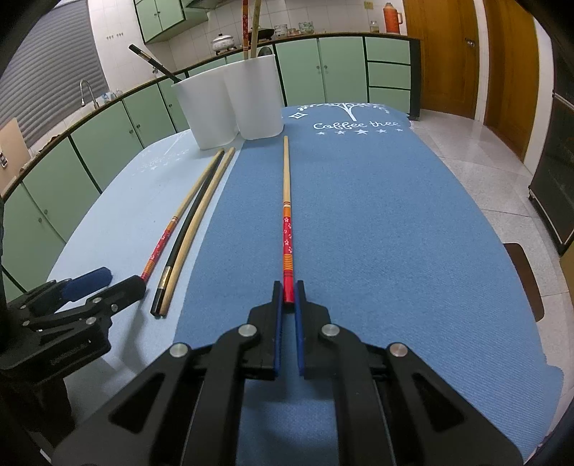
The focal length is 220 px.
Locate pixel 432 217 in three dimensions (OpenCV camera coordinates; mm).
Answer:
(117, -13, 149)

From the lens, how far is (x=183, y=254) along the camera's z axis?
16.2cm

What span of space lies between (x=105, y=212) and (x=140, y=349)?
0.267 meters

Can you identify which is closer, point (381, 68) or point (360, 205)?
point (360, 205)

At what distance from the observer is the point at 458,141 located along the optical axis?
1228 millimetres

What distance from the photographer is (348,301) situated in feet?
0.392

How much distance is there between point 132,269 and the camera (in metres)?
0.165

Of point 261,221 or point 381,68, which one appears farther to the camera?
point 381,68

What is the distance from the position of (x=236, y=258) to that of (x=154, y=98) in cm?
196.8

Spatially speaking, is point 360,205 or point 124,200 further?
point 124,200

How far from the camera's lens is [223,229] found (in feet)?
0.585

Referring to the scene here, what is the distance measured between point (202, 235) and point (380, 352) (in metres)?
0.160

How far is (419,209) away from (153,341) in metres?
0.225

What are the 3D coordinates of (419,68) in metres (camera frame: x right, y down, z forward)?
(1.063, -1.340, 1.141)

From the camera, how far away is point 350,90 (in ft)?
4.933

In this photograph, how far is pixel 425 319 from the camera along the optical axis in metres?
0.101

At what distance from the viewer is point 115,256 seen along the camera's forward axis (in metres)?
0.182
